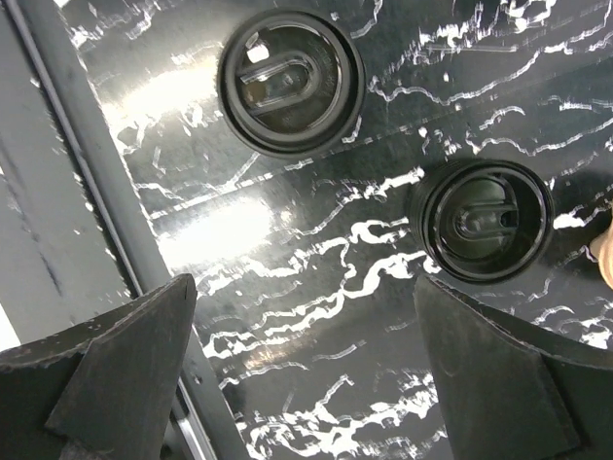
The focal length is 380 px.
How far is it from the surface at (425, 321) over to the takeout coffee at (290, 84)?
My estimate is 15.4 cm.
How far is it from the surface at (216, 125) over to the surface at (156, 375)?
My estimate is 26.1 cm.
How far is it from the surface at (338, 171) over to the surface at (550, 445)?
My estimate is 28.4 cm.
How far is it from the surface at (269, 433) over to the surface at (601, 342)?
My estimate is 33.4 cm.
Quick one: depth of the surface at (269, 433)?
37.6 cm or so.
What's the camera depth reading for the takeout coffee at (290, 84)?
The depth is 22.1 cm.
